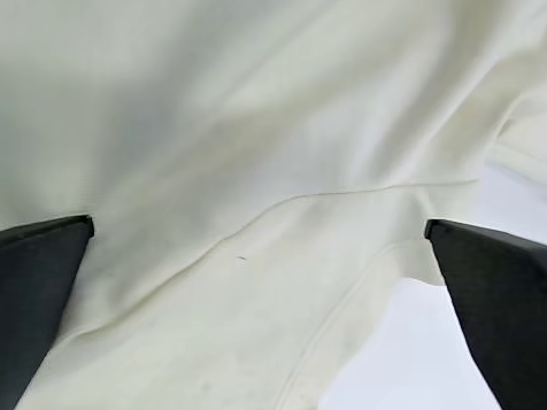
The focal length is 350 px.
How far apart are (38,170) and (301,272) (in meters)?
0.09

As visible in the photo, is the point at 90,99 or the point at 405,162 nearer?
the point at 90,99

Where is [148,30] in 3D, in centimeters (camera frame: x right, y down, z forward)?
(-3.2, -4.4, 8.8)

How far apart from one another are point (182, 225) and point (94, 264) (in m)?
0.03

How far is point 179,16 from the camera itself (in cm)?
9.0

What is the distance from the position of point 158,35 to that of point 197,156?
0.107 ft

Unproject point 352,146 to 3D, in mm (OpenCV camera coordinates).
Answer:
(27, -20, 121)

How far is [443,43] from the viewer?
0.13 m

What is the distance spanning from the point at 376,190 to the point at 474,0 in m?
0.08

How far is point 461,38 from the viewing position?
12.9 centimetres

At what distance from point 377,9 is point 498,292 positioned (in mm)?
93

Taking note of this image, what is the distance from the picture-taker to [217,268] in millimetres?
108

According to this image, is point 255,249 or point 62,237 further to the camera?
point 255,249

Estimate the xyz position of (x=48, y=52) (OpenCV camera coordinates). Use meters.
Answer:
(-0.053, -0.036, 0.081)

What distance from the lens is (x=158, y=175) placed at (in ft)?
0.32

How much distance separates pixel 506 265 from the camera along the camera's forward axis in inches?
2.75

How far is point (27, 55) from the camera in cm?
8.0

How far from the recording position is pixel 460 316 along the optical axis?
0.287 feet

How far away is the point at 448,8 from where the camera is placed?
0.412 ft

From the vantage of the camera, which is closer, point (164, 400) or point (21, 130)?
point (21, 130)

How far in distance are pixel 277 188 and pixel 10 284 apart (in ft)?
0.24
